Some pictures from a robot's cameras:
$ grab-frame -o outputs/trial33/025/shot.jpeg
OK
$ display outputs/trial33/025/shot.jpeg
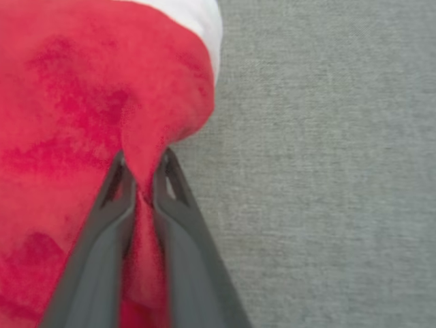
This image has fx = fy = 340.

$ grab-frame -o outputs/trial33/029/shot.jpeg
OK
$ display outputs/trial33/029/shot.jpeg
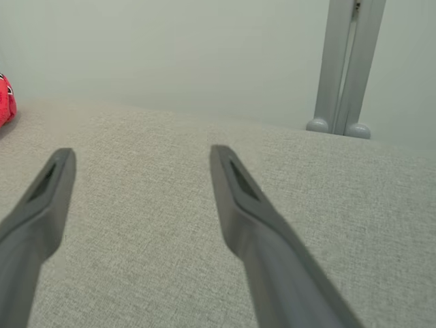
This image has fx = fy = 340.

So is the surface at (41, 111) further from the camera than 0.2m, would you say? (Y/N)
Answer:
Y
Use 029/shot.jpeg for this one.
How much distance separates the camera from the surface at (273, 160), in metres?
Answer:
0.356m
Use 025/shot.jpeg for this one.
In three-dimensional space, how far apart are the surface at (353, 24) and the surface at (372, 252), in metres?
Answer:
0.115m
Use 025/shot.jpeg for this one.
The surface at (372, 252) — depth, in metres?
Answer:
0.141m
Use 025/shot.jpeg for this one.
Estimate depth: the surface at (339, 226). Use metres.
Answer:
0.143m
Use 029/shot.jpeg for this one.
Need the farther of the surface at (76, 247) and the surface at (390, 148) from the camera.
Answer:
the surface at (390, 148)
